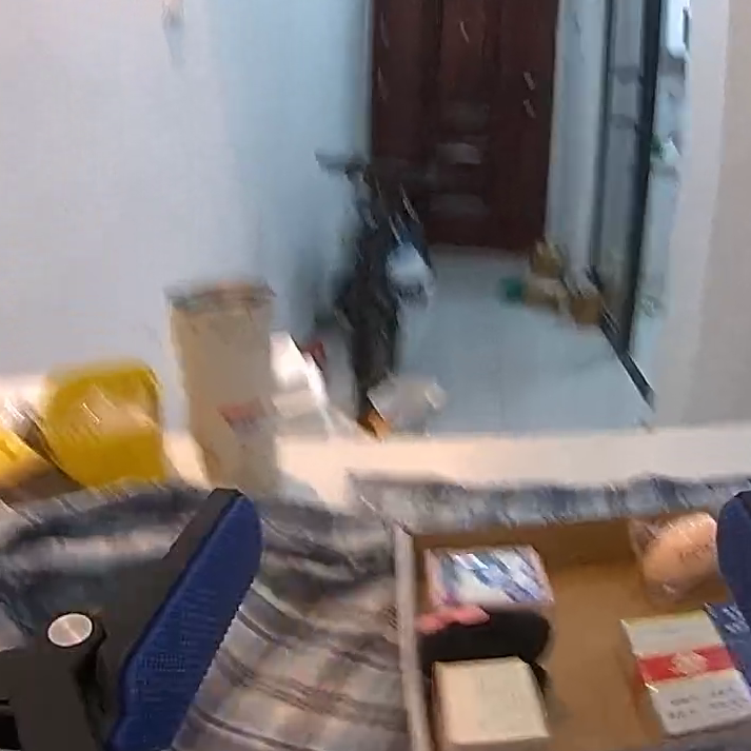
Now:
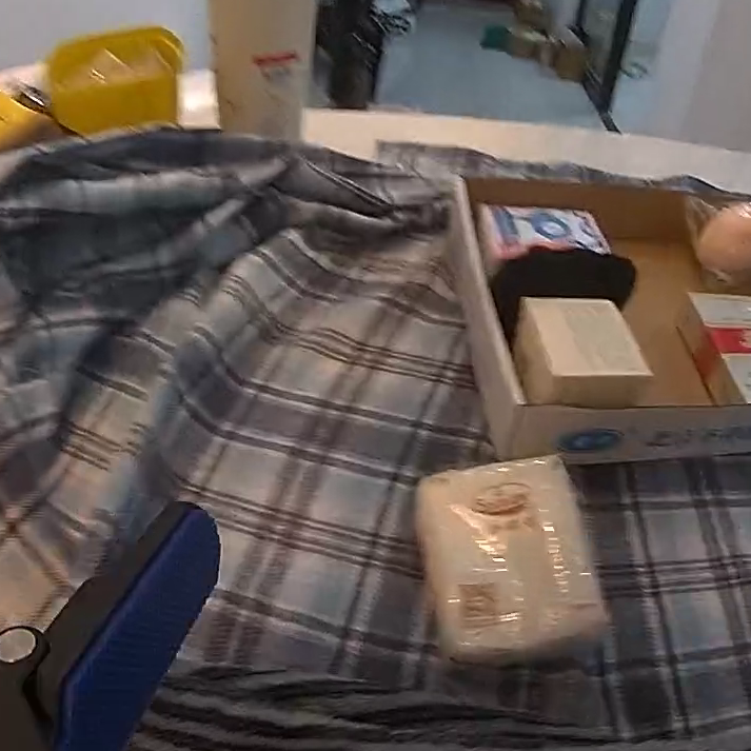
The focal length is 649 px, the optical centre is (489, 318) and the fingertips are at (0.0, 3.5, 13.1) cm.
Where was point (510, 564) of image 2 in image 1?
out of view
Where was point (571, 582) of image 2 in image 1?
out of view
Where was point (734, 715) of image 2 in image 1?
out of view
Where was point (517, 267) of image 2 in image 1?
[430, 639]
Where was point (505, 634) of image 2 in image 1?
out of view
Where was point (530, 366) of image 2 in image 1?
[440, 728]
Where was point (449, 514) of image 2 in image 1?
out of view
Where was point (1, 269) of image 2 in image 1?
[6, 614]
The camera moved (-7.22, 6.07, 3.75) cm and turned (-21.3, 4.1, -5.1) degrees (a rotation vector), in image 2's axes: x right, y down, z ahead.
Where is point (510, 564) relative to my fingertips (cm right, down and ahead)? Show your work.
Match in image 1: out of view, so can't triangulate
Estimated depth ≈ 21.2 cm
Right of the camera ≈ 0.7 cm
Down from the camera ≈ 8.5 cm
From the fingertips = (right, down, depth) - fingertips = (0.7, 8.5, 21.2) - (0.0, 3.5, 13.1) = (0.7, 5.0, 8.1) cm
If I closed now, would that point be between the fingertips? no
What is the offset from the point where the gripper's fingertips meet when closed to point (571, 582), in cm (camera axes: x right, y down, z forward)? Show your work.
Match in image 1: out of view, so can't triangulate
Estimated depth ≈ 20.6 cm
Right of the camera ≈ 2.8 cm
Down from the camera ≈ 9.0 cm
From the fingertips = (right, down, depth) - fingertips = (2.8, 9.0, 20.6) - (0.0, 3.5, 13.1) = (2.8, 5.5, 7.5) cm
If I closed now, would that point be between the fingertips? no
